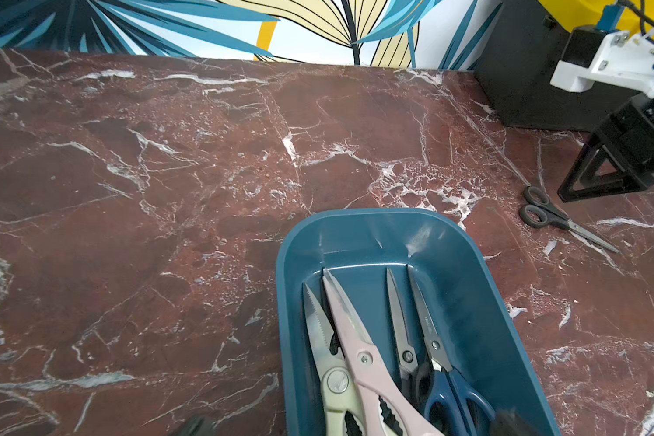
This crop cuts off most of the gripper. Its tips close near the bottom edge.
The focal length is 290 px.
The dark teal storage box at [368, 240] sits 18.6 centimeters from the gripper's fingertips.
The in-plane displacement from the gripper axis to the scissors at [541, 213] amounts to 24.5 centimeters to the right and 3.5 centimeters down.
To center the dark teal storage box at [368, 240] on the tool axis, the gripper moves 1.5 centimeters to the right and 2.0 centimeters down.
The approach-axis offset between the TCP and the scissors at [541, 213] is 30.2 centimeters.
